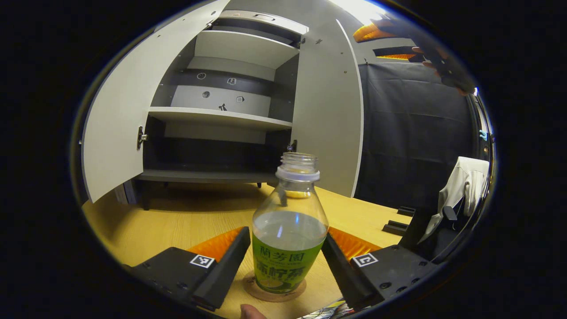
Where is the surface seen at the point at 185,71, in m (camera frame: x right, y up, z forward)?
(-0.466, 0.494, 0.419)

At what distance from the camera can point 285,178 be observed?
0.359 feet

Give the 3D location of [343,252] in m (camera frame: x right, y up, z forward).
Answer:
(0.047, -0.080, 0.082)

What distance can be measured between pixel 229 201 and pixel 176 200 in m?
0.21

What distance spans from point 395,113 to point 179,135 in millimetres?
1436

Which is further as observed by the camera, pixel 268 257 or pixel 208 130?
pixel 208 130

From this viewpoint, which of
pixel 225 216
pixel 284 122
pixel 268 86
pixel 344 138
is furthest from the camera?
pixel 268 86

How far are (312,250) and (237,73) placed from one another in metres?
0.81

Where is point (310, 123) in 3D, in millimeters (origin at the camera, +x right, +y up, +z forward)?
(85, 134, 417)

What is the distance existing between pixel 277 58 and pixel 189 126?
1.895 feet

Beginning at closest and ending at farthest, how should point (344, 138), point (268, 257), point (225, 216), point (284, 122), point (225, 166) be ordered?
1. point (268, 257)
2. point (344, 138)
3. point (225, 216)
4. point (284, 122)
5. point (225, 166)

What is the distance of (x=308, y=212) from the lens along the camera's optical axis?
0.340 ft

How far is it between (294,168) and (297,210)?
3.7 centimetres

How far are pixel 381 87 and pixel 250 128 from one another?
114.8 centimetres

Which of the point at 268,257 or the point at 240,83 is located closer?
the point at 268,257

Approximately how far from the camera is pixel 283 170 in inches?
4.36

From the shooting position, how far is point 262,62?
595mm

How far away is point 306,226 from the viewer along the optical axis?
0.319 ft

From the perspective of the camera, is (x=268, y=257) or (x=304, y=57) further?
(x=304, y=57)

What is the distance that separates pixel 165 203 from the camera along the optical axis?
1.140 feet

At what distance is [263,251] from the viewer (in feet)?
0.31

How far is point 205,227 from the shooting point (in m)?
0.30

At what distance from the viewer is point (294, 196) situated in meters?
0.11
